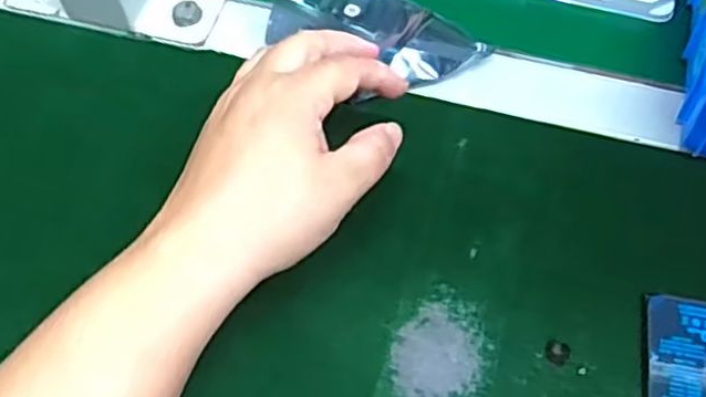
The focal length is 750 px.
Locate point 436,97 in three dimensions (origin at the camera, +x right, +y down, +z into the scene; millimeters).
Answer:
(46, -55, 404)

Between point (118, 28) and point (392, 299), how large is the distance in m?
0.222

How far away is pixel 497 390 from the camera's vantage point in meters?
0.325

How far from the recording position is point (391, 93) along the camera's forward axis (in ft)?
1.138

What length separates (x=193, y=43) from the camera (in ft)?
1.415

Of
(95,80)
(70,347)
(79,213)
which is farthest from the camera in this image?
(95,80)

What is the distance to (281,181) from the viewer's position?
0.288 metres

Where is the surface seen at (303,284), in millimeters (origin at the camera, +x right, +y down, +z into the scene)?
(-21, 39, 352)

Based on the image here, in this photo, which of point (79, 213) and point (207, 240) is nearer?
point (207, 240)

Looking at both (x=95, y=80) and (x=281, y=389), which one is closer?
(x=281, y=389)

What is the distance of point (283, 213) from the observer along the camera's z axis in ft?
0.946

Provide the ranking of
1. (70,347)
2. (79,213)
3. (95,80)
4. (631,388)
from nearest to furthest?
1. (70,347)
2. (631,388)
3. (79,213)
4. (95,80)

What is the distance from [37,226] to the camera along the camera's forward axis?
37.6cm

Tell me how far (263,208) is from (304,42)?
0.089 meters

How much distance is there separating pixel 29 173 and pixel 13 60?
0.262 feet

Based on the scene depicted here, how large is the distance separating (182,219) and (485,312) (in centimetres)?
14.3

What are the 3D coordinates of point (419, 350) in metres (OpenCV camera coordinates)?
(0.031, 0.067, 0.336)

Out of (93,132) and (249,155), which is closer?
(249,155)

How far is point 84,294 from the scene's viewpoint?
0.282 metres

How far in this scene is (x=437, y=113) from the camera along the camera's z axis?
398 millimetres

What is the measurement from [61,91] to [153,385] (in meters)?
0.211

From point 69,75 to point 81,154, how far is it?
0.182ft

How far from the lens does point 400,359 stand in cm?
33.4
